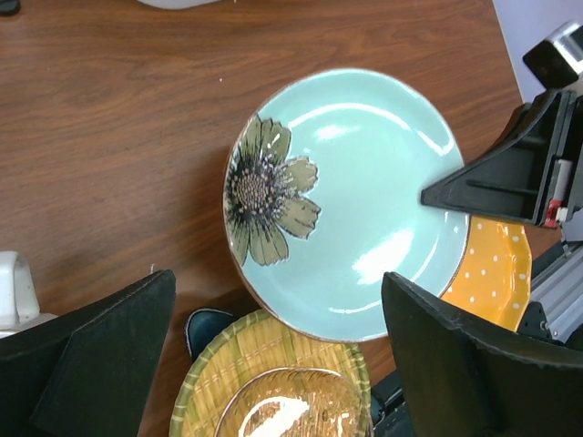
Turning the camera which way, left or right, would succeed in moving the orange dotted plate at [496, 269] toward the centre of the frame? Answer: right
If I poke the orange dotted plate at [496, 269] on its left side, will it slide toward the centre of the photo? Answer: no
